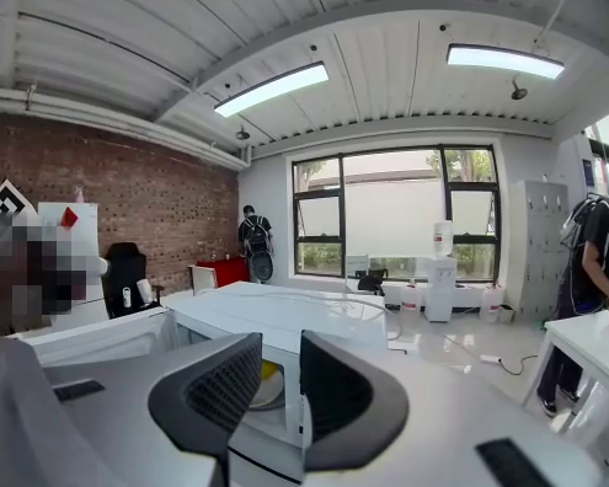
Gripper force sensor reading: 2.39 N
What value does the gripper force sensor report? The gripper force sensor reports 2.39 N.
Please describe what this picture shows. The picture shows a bright indoor workspace with white tables, a brick wall, a large window and people standing in the room, viewed past the dark jaws of a gripper.
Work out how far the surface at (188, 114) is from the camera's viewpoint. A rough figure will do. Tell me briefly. The surface at (188, 114) sits about 7 ft away.
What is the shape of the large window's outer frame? The window's outer frame is roughly rectangular.
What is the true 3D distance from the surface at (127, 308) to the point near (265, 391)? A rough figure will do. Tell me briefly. About 7 ft apart.
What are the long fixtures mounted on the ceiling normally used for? Lighting the room
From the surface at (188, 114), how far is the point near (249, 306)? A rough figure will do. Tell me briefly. About 10 ft.
